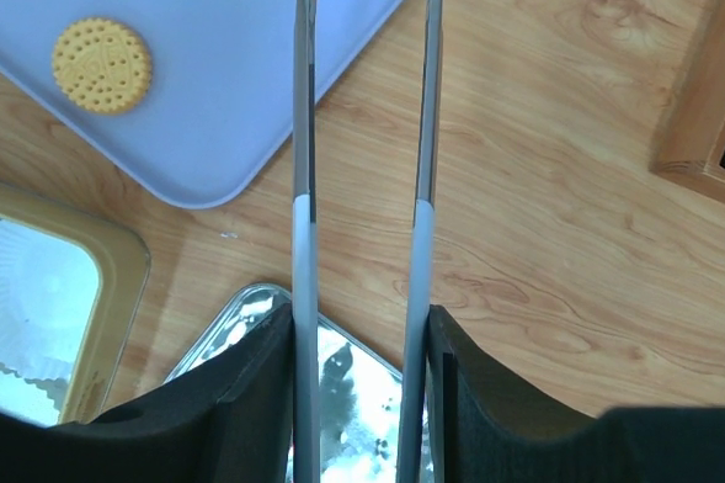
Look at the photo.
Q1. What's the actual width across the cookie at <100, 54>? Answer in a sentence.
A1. The cookie at <100, 54> measures 49 mm across.

